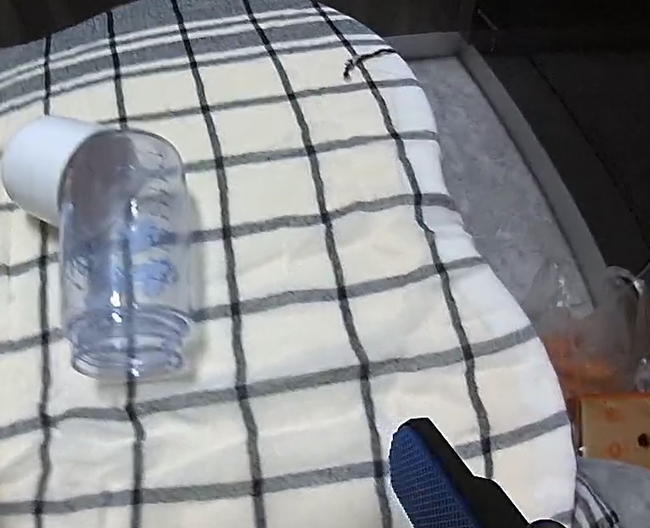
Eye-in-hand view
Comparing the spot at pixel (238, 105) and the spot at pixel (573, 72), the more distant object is the spot at pixel (573, 72).
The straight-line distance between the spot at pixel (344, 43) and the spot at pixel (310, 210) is 17.0 cm.
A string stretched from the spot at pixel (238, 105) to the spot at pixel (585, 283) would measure 71.6 cm.
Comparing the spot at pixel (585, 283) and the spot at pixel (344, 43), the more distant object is the spot at pixel (585, 283).
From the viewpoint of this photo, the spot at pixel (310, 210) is 32.0 cm away.
